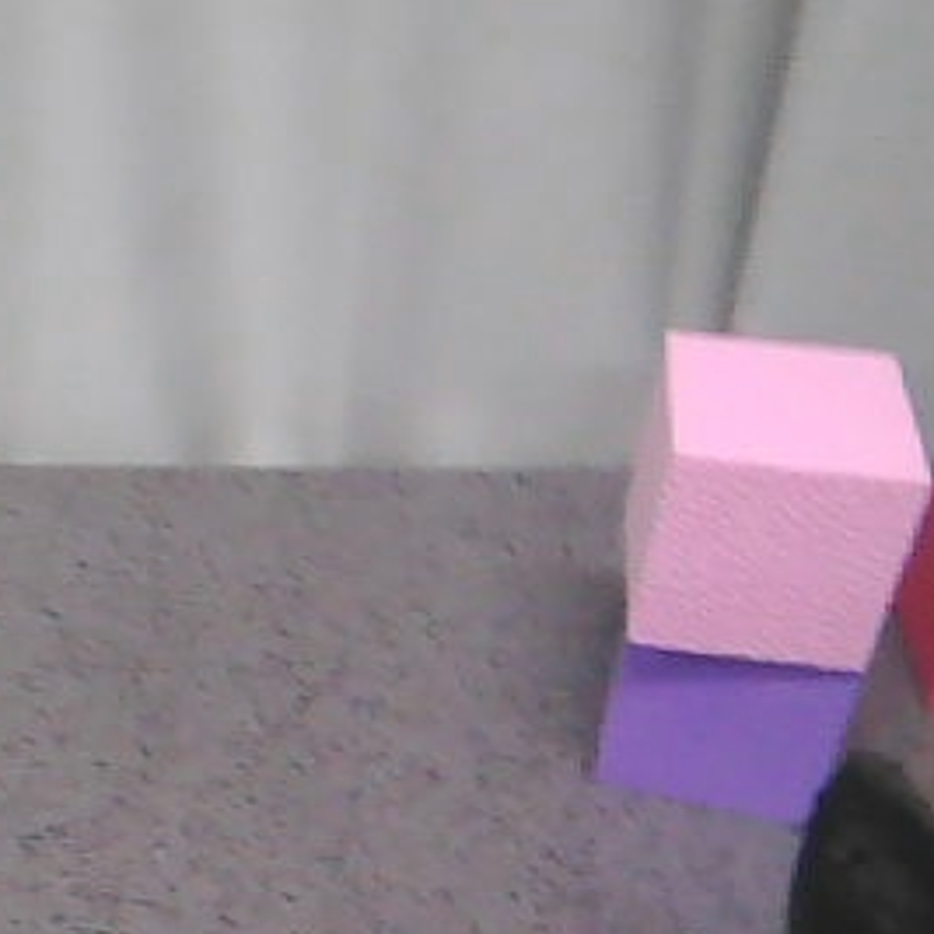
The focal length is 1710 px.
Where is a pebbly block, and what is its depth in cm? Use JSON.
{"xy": [778, 491], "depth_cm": 41.2}
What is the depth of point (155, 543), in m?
0.577
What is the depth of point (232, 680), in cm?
52.2
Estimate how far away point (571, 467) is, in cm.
62.5
